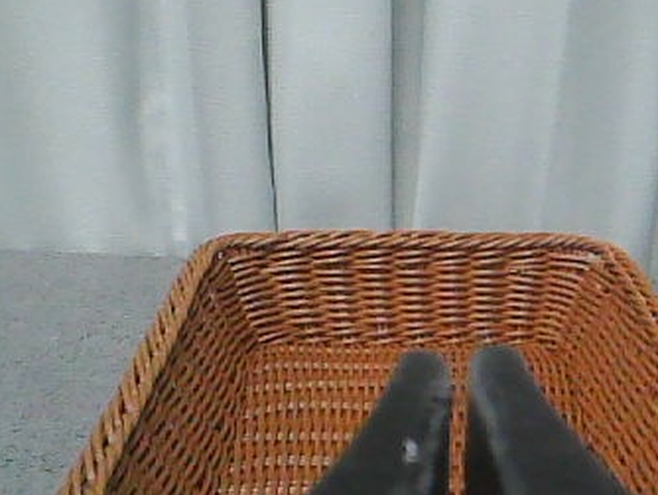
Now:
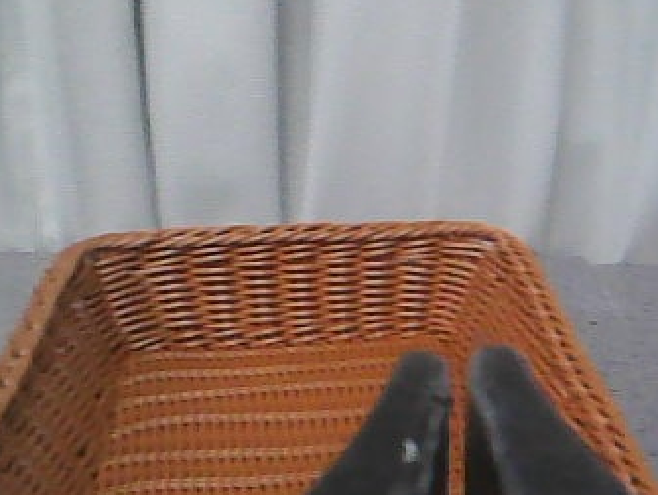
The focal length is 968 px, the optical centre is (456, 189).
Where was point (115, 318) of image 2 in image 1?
[244, 311]
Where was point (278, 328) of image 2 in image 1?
[393, 329]
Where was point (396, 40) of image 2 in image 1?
[510, 62]
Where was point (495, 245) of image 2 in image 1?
[601, 258]
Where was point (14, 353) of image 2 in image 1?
[162, 330]
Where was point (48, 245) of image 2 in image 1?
[178, 250]
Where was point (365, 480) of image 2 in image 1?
on the gripper
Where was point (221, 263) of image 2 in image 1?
[340, 265]
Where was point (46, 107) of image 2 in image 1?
[182, 119]
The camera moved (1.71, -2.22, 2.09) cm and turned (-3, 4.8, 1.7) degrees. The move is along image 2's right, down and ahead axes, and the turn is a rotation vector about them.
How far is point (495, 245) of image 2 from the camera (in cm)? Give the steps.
Match in image 1: (601, 258)
Lens distortion: small
Without the rotation = (601, 258) rotated by (3, -4.8, -1.7) degrees = (520, 204)
Parallax in y = 204 - 245 = -41 px
Pixels from centre = 204 - 189 = 15 px
Depth = (focal length * move down - pixels from centre * move ahead) / parallax = (968 * (-2.22) - 15 * 2.09) / (-41) = (-2148.96 - 31.35) / (-41) = -2180.31 / (-41) = 53.2 cm
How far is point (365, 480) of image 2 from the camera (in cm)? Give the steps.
Match in image 1: it moves with the camera, so can't triangulate
Depth ~ 8.0 cm
